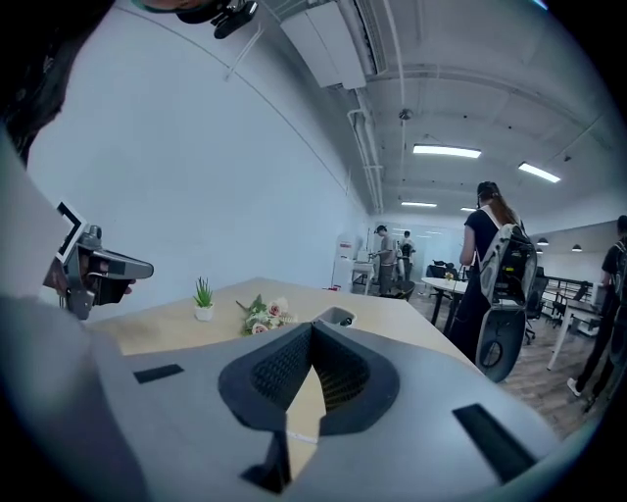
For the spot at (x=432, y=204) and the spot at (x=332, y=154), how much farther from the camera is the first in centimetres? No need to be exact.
The spot at (x=432, y=204) sits 181 cm further back.
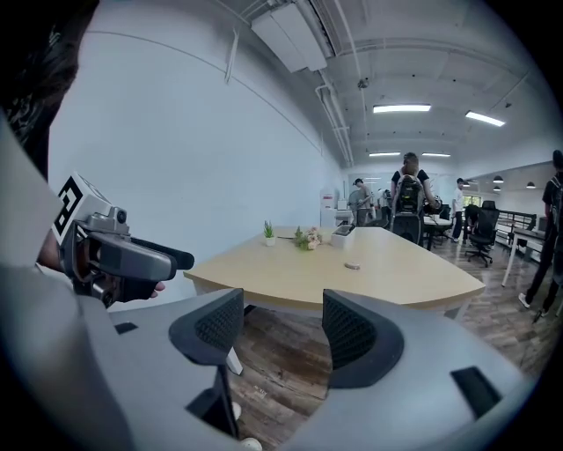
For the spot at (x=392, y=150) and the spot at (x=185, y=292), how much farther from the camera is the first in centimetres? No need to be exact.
The spot at (x=392, y=150) sits 293 cm further back.
